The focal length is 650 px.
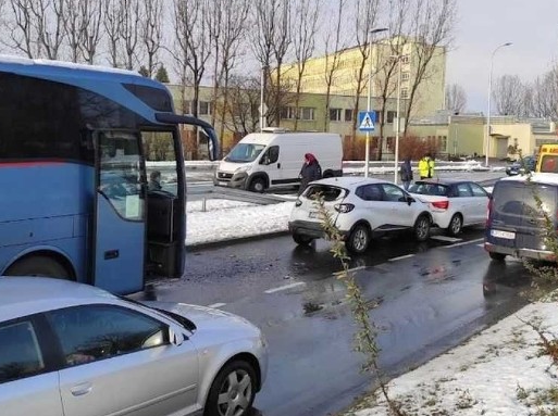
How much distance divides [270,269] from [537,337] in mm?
5731

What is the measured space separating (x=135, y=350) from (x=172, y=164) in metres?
5.12

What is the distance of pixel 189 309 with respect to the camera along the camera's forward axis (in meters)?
6.29

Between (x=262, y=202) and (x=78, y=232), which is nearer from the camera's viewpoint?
(x=78, y=232)

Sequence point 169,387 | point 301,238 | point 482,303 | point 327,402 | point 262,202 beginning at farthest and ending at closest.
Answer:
point 262,202 > point 301,238 > point 482,303 > point 327,402 > point 169,387

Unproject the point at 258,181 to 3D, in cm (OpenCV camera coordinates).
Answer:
(-84, -111, 2719)

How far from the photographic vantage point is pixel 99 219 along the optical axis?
855cm

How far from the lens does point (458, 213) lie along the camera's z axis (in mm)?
16708

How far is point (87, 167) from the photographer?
27.8 feet

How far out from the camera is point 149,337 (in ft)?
17.0

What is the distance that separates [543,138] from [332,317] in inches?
2776

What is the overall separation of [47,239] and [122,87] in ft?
7.48

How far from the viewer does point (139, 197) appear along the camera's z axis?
9084mm

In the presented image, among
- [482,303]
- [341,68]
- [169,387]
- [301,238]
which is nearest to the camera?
[169,387]

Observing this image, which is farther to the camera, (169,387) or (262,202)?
(262,202)

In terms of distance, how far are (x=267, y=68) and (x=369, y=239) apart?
36273 mm

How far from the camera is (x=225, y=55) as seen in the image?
157ft

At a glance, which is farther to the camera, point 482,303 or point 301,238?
point 301,238

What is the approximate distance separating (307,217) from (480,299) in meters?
4.71

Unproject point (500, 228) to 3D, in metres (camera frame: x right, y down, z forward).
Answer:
(4.30, 0.41, 12.24)

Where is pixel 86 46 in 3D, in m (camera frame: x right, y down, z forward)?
(-12.89, -10.96, 44.24)

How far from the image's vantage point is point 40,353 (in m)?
4.53

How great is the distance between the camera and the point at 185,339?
5.41 metres
